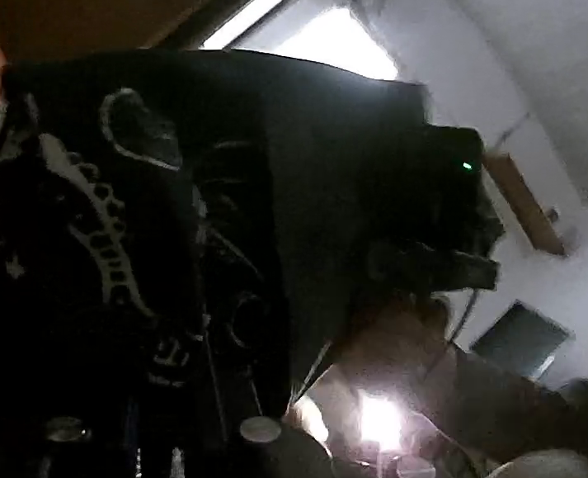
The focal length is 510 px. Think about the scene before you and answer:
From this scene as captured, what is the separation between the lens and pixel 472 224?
0.830ft

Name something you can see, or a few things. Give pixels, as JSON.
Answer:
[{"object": "bunched black printed garment", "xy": [116, 232]}]

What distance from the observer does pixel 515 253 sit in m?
3.232

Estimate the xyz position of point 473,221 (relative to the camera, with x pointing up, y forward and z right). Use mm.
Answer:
(7, 253, 94)

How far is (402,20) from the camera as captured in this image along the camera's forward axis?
301.0cm

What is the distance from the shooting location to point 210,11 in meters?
1.162

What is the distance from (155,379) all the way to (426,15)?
339.0cm

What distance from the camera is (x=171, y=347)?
97 millimetres

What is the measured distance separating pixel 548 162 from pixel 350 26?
167.2 cm

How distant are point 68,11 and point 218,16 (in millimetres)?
375

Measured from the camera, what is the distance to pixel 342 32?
3006 millimetres

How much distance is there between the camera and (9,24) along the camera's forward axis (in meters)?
1.023

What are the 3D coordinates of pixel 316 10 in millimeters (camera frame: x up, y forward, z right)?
(1397, 2947, 193)

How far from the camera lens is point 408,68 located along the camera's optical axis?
3066 mm

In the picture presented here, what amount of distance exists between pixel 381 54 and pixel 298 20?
569 millimetres
